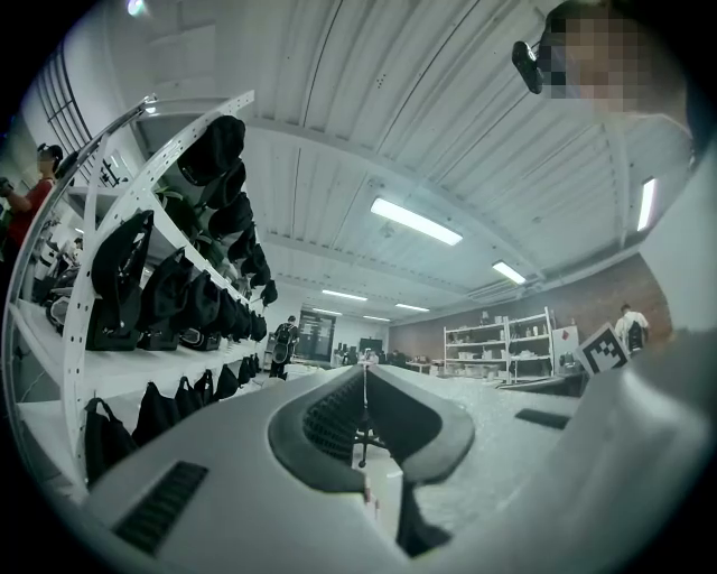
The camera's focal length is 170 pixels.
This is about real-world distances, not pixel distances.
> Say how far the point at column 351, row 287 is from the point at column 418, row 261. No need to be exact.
I'd say 2.1 metres.
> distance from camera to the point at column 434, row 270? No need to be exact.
Close to 3.4 metres.
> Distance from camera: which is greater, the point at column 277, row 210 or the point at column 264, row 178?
The point at column 277, row 210 is farther.
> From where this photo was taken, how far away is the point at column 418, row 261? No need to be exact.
Estimated at 3.1 metres.
